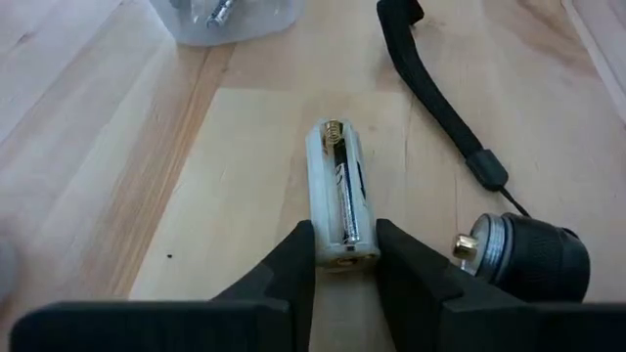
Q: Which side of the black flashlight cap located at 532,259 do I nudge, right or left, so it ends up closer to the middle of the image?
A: right
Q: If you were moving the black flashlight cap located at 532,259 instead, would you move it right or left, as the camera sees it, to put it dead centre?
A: left
